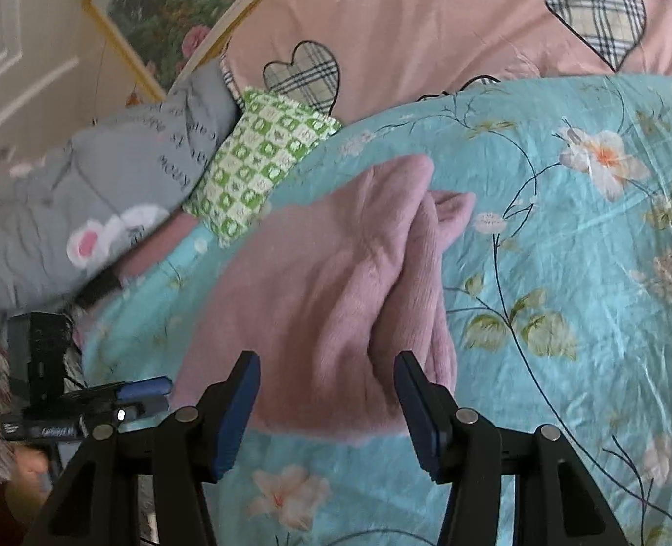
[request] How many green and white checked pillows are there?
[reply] There is one green and white checked pillow.
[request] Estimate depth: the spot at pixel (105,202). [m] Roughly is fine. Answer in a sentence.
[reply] I'd estimate 0.43 m.
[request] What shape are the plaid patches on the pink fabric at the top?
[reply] The plaid patches are heart-shaped.
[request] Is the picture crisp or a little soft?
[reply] The picture is a little soft, with fine details slightly blurred.
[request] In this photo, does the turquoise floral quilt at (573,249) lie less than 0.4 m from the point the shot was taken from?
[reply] yes
